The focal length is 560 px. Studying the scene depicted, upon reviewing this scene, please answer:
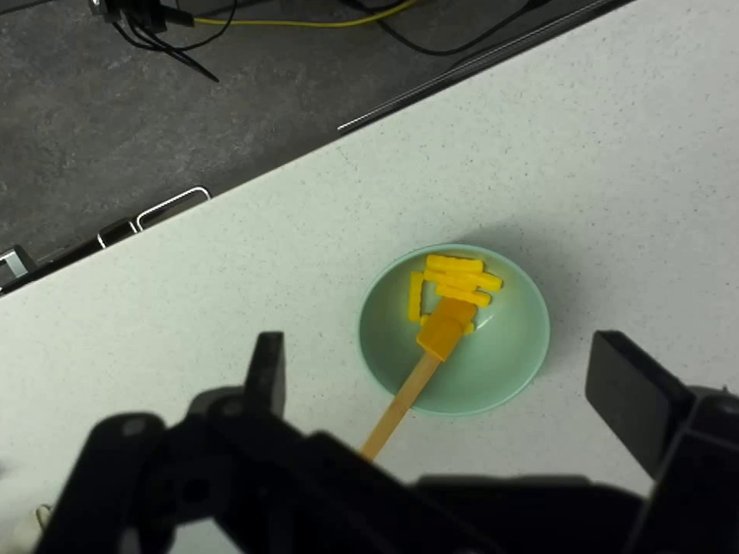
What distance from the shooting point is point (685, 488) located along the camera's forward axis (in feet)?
0.291

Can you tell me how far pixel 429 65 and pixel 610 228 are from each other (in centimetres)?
90.6

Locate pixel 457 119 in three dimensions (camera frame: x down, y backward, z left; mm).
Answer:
(-143, -522, -79)

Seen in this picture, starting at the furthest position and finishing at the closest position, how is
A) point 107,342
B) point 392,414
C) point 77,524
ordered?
point 107,342, point 392,414, point 77,524

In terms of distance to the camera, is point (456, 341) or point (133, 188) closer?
point (456, 341)

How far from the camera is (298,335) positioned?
0.612 m

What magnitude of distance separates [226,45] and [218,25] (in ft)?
0.154

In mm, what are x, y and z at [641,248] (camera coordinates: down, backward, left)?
(-26, -552, -254)

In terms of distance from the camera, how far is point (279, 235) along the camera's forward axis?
57.3 centimetres

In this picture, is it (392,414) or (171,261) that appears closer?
(392,414)

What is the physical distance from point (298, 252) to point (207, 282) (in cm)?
10.7

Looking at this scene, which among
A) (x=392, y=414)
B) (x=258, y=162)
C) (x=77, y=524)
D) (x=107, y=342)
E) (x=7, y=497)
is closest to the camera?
(x=77, y=524)

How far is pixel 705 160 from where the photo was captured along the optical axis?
520mm

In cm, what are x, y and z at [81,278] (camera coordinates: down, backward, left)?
(0.2, -60.7, 32.0)

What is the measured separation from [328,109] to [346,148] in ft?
2.924

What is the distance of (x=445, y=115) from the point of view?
0.522m

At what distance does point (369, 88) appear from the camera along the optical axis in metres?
1.357

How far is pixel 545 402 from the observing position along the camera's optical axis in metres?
0.616

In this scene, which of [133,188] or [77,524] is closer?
[77,524]

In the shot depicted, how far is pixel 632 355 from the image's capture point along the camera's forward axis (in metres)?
0.144

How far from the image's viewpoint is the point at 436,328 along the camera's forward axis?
54.1 cm

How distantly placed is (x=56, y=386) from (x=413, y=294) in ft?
1.485

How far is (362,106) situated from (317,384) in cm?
91.4
